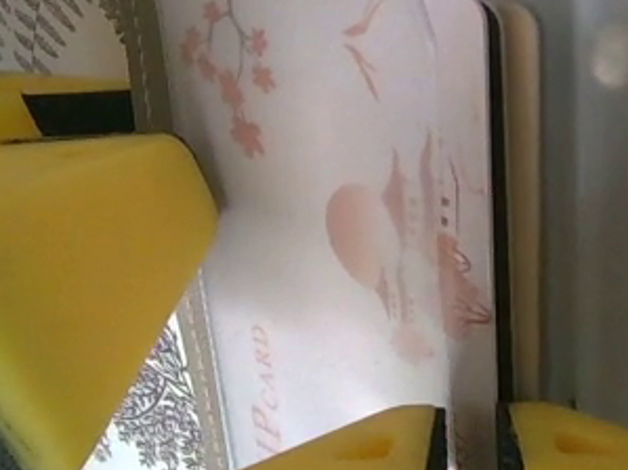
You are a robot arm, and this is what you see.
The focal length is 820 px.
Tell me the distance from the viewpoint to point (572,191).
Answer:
Around 8.0 cm.
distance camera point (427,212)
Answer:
Around 9.0 cm.
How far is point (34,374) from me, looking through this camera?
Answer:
Around 9.3 cm.
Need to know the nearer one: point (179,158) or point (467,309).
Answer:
Point (467,309).
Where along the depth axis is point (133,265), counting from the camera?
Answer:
Around 10.4 cm.
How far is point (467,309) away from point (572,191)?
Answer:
Around 1.9 cm.
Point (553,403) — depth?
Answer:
Around 8.7 cm.
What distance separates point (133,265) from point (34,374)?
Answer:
Around 1.7 cm.
